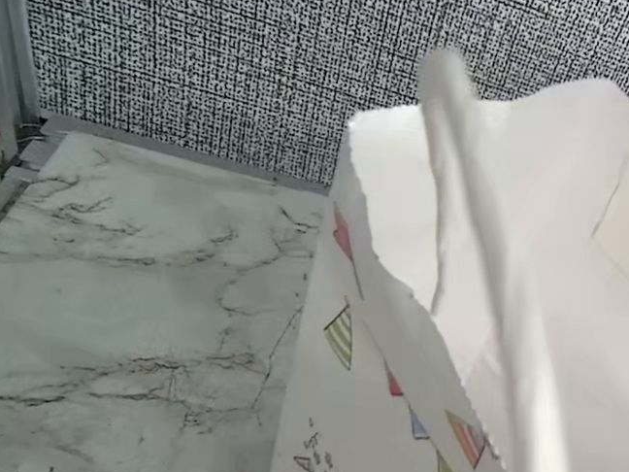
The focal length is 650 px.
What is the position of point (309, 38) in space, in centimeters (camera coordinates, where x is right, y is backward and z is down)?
(0.2, -51.8, -13.7)

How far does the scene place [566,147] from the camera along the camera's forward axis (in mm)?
210

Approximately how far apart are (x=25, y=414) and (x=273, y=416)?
119 mm

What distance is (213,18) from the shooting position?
1.738 ft

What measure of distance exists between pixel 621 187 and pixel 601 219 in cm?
1.3

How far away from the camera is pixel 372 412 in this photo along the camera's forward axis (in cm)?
16.7

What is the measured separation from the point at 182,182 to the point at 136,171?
0.098 ft

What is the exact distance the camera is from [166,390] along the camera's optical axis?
425mm

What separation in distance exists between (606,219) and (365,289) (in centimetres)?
10.8

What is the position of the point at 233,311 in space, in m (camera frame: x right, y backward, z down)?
(-0.044, -0.464, 0.045)

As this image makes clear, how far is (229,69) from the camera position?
0.549 meters

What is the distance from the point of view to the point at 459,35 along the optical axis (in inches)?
19.02

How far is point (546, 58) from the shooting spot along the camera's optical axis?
478mm

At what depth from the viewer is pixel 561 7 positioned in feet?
1.480

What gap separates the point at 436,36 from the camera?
488 mm

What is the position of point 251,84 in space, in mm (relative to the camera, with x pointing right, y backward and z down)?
(-39, -552, -108)
